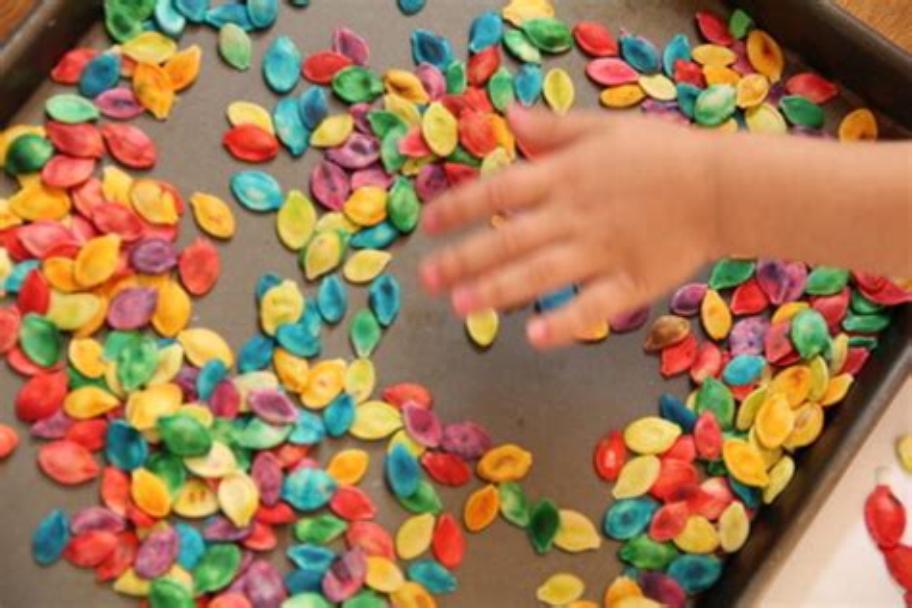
Hey, how wide's the red seed located at 68,462 (metres)? -> Roughly 0.013 m.
For a two-finger grasp, how wide is the teal seed located at 647,553 (metres)? -> Roughly 0.010 m.
I need the width of the blue seed located at 291,127. (Unit: metres) -> Roughly 0.010 m.
In the real world, how long is the red seed located at 68,462 (metres)? -> Roughly 0.020 m.
Measure the blue seed located at 291,127 for me, longest side. (Unit: metres) -> Roughly 0.020 m.
